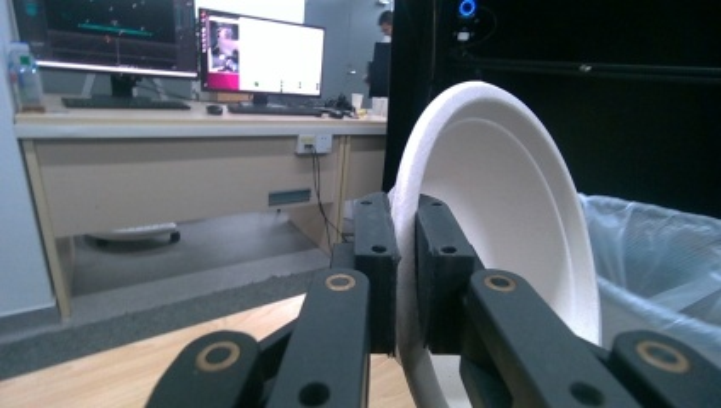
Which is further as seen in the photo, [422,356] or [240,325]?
[240,325]

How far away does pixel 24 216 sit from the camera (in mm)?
1185

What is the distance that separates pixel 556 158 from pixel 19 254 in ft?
5.29

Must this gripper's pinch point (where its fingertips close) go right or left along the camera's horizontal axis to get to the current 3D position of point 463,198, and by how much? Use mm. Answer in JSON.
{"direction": "right", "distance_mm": 44}

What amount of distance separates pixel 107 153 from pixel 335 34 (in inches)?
153.09

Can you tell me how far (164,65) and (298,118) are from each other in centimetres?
60.7

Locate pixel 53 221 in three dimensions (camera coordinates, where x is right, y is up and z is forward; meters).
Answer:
(-1.048, -0.060, 1.247)

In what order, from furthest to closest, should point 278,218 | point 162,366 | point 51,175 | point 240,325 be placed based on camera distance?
1. point 278,218
2. point 51,175
3. point 240,325
4. point 162,366

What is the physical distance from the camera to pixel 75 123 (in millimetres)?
1179

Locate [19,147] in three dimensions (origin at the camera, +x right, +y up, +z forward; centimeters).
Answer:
(-104.6, 17.5, 112.2)

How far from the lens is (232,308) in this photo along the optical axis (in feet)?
4.87

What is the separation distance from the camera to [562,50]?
121.0cm

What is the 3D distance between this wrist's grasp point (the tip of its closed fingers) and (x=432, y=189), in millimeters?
85

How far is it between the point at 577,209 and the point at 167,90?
2.00 metres

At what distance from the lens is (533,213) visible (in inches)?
7.53

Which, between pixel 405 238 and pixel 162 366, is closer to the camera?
pixel 405 238

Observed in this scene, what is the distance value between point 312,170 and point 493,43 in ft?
3.05

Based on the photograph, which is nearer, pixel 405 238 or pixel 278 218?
pixel 405 238

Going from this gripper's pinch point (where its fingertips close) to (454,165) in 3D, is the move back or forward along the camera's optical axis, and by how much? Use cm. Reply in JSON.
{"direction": "forward", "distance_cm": 7.5}

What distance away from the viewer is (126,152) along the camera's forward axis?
4.225ft

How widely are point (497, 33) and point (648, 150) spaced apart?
687mm

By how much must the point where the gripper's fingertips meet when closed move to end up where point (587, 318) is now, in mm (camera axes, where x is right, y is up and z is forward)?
(105, -50, 72)

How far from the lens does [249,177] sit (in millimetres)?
1571

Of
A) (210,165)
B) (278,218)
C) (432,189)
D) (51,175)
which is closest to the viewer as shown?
(432,189)

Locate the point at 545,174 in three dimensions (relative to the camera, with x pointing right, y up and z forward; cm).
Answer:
(9.4, 1.5, 18.8)

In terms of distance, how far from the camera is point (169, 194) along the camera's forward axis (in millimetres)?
1415

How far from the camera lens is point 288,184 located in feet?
5.52
